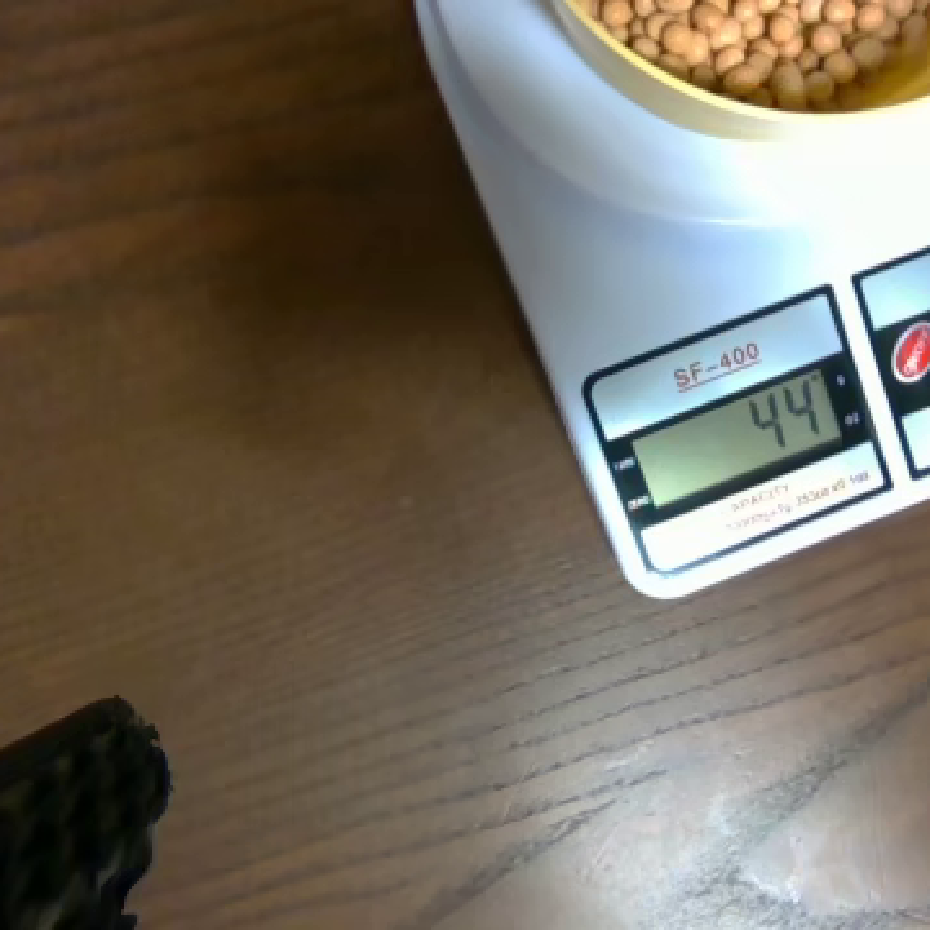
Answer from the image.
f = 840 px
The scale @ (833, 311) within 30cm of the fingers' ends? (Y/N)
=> Y
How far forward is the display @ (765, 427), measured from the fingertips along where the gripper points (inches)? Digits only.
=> 4.9
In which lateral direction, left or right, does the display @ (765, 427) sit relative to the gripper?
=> right
